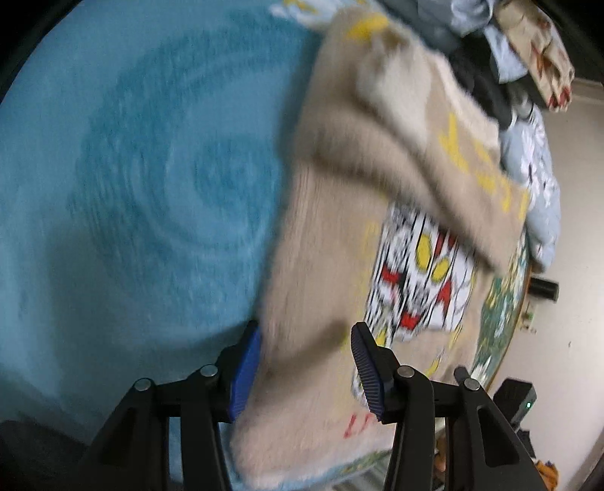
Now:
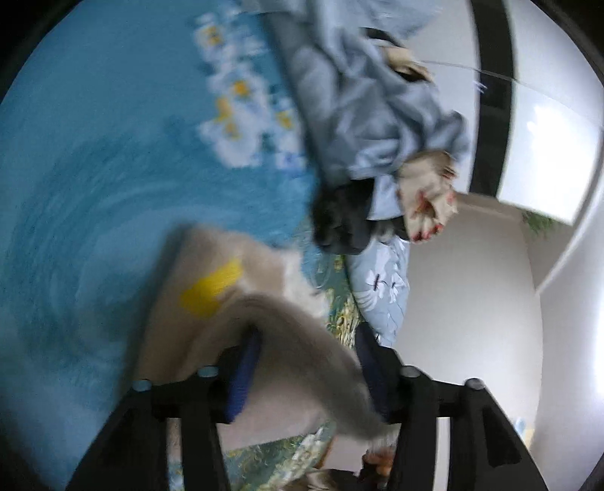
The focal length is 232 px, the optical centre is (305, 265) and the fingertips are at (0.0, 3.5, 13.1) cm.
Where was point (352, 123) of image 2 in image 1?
out of view
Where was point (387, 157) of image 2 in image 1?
[479, 5]
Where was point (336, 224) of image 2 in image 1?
[471, 88]
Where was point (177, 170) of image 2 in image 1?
[263, 42]
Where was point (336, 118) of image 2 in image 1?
out of view
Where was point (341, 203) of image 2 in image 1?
[464, 63]
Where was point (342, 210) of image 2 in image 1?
[470, 71]
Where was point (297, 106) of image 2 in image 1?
out of view
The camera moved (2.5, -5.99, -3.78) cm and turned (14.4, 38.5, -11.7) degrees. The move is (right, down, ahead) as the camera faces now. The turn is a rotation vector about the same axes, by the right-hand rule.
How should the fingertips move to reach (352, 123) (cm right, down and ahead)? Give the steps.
Same point in image 1: out of view, so can't triangulate
Depth ≈ 25.2 cm
Right of the camera ≈ 6.1 cm
Down from the camera ≈ -18.1 cm
Offset = (right, down, depth) - fingertips = (6.1, -18.1, 25.2) - (0.0, 3.5, 13.1) = (6.1, -21.6, 12.1) cm
Would the fingertips close on that exact spot? no
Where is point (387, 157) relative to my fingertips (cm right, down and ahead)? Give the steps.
Same point in image 1: (479, 5)
Lens distortion: too large to triangulate
Depth ≈ 27.0 cm
Right of the camera ≈ 10.8 cm
Down from the camera ≈ -14.3 cm
Offset = (right, down, depth) - fingertips = (10.8, -14.3, 27.0) - (0.0, 3.5, 13.1) = (10.8, -17.8, 13.9) cm
Would the fingertips close on that exact spot? no
